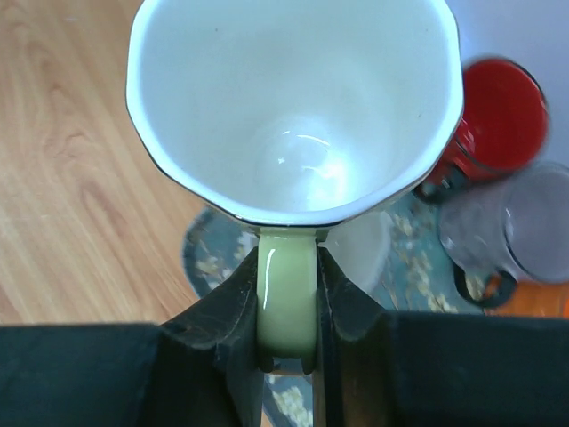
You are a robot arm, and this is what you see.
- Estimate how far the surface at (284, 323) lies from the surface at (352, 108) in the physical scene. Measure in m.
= 0.088
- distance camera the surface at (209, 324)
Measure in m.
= 0.078
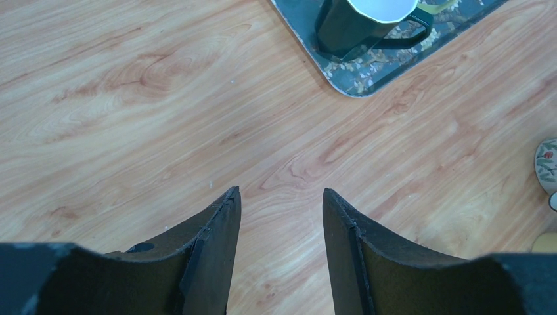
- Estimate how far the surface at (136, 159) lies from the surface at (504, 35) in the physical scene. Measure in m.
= 0.571
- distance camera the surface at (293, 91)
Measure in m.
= 0.356
